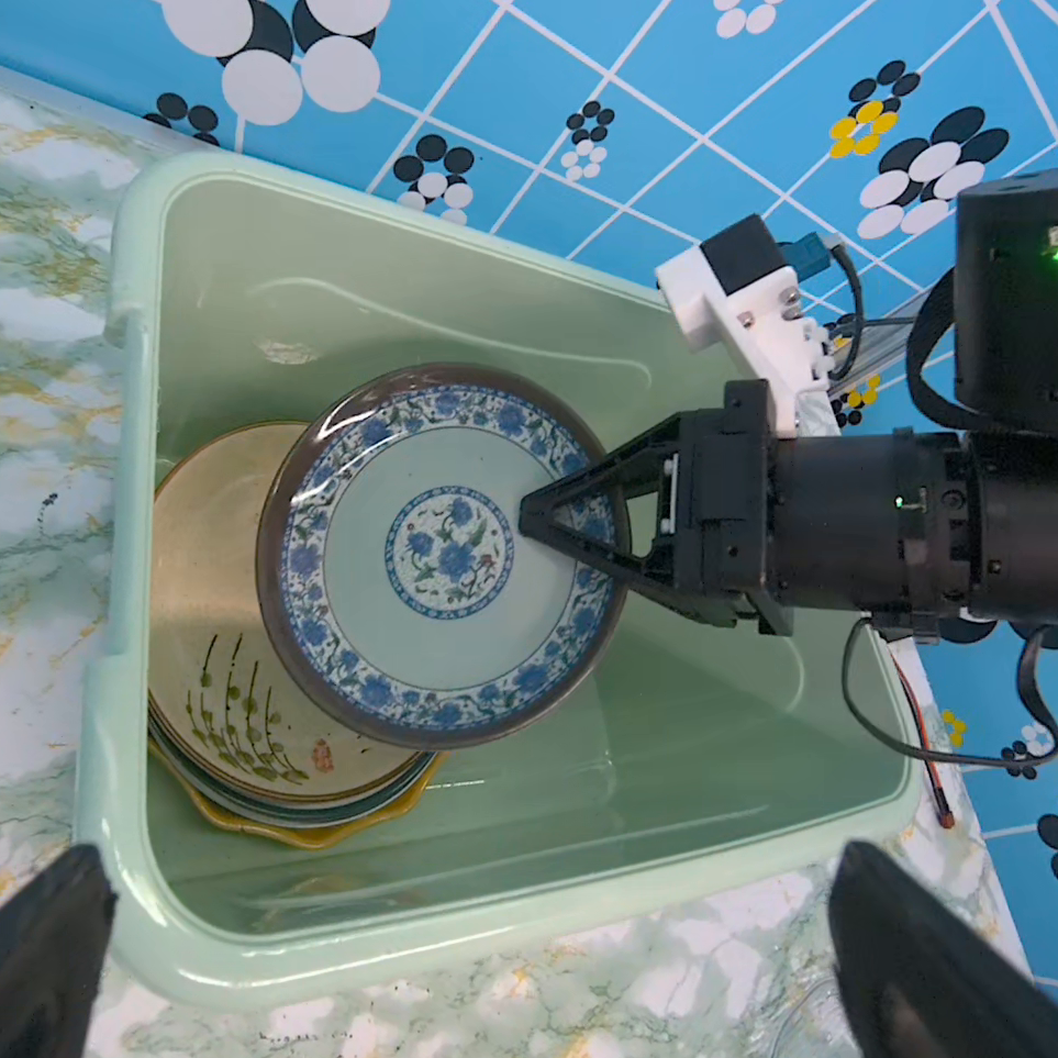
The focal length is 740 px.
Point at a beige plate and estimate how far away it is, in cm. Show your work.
Position in the image: (234, 709)
Edges: (188, 457), (308, 805)
Size in the image = √((308 - 188)² + (805 - 457)²) = 368 px
Physical size ≈ 16.0 cm
Depth = focal length × physical size / size in the image = 740 × 16.0 / 368 = 32.2 cm
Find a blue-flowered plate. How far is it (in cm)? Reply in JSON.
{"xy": [438, 626], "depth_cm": 29.8}
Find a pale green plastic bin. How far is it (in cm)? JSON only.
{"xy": [702, 772], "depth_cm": 42.5}
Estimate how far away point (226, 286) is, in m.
0.310
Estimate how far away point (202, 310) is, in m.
0.314
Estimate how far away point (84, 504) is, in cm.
38.3
